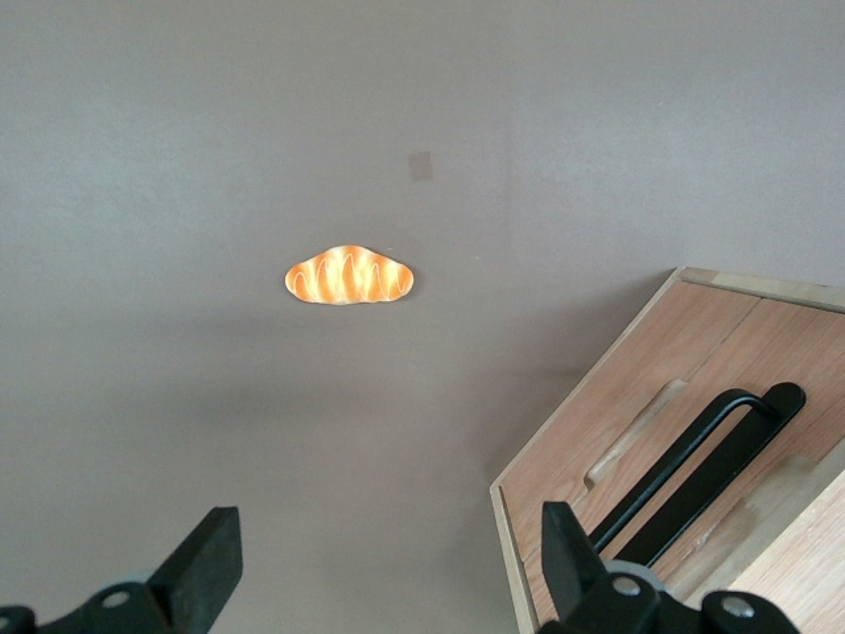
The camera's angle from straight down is 9°.
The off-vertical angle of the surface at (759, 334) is 1°.
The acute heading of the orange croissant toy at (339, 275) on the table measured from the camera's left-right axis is 0°.
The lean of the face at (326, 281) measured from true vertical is 90°.
